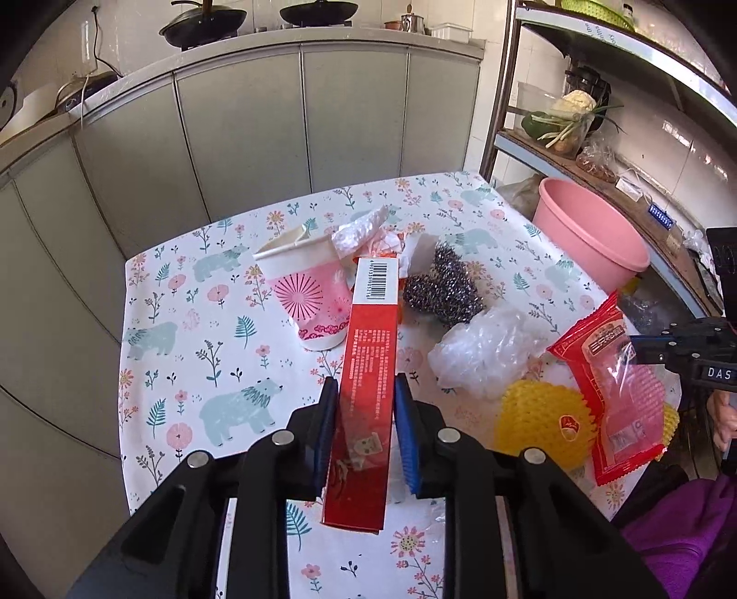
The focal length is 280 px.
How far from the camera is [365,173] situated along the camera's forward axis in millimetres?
1039

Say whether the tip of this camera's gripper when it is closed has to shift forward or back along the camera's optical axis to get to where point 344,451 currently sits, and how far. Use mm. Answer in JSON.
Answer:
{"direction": "back", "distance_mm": 29}

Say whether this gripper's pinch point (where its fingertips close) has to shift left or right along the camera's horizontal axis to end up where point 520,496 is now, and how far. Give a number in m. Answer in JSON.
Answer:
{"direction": "right", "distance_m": 0.042}

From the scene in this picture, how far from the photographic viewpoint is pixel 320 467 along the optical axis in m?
0.074

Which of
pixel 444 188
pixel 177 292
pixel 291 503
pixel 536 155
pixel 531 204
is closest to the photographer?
pixel 291 503

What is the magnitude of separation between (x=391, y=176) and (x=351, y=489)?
3.959ft

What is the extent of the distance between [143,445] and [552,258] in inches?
17.71

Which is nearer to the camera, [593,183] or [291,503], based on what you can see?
[291,503]

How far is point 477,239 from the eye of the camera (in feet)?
0.992

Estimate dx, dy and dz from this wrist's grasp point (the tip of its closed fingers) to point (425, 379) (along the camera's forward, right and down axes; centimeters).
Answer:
(6.6, 4.3, 1.3)

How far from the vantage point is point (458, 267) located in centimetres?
21.0

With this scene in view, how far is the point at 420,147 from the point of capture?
104.1 cm

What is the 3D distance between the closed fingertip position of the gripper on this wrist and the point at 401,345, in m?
0.089

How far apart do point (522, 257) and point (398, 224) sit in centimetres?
15.0

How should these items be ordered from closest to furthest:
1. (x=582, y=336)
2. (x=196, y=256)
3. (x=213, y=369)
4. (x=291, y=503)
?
(x=291, y=503)
(x=582, y=336)
(x=213, y=369)
(x=196, y=256)

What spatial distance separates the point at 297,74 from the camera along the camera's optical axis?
2.064ft

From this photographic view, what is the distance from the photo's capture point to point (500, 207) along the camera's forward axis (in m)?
0.344

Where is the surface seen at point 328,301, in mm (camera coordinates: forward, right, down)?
(185, -25, -8)

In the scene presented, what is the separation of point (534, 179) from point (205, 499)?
2.904 feet

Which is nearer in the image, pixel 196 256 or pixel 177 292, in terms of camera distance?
pixel 177 292

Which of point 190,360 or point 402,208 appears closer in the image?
point 190,360

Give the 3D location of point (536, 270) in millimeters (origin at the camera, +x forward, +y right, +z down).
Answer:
(276, 192, -49)

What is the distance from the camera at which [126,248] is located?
0.733 m

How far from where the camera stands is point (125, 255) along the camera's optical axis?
0.749m

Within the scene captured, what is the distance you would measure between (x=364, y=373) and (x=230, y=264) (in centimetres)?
21.4

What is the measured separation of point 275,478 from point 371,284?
0.349 ft

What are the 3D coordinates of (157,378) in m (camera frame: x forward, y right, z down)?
(0.182, -0.171, 0.053)
